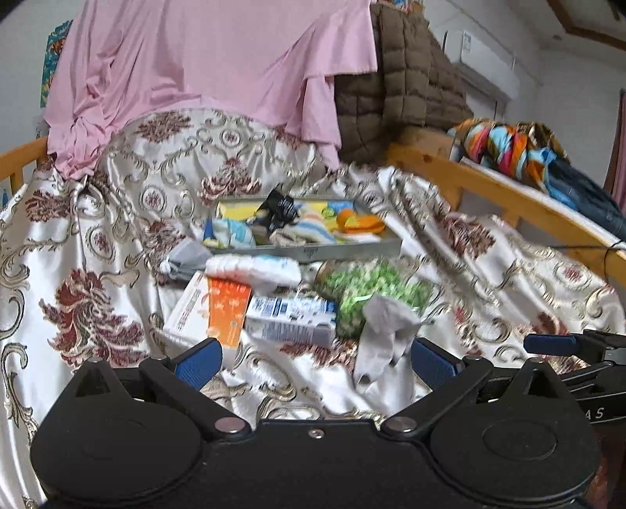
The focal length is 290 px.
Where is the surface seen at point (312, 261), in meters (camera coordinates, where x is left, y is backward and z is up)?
(0.008, -0.511, 0.015)

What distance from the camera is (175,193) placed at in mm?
581

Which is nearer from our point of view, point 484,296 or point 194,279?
point 194,279

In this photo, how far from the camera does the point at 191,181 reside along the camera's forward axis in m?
0.62

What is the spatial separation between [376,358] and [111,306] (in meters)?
0.34

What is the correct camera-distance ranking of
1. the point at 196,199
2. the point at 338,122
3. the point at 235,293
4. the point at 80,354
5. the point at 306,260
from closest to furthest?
the point at 80,354 < the point at 235,293 < the point at 306,260 < the point at 196,199 < the point at 338,122

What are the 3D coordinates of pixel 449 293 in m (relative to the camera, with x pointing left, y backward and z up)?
(-0.215, -0.440, -0.038)

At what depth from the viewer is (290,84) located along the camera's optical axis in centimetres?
98.1

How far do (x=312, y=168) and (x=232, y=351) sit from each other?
0.66 metres

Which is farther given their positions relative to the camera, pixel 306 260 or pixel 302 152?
pixel 302 152

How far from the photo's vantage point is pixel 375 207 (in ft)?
2.27

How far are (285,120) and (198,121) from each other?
1.387 feet

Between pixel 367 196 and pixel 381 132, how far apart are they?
0.32 metres

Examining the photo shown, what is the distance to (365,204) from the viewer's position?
0.73 m

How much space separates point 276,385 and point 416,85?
902mm

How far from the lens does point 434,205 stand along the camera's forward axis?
0.65 m

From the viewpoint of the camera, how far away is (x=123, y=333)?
0.888ft

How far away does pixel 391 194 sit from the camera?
2.392ft

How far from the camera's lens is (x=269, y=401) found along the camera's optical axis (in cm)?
23.1

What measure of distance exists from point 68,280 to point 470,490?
1.217 ft

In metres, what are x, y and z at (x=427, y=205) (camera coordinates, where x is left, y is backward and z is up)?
(-0.267, -0.662, 0.157)

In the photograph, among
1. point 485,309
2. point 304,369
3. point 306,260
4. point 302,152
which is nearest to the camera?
point 304,369

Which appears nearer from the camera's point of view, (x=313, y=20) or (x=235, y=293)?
(x=235, y=293)
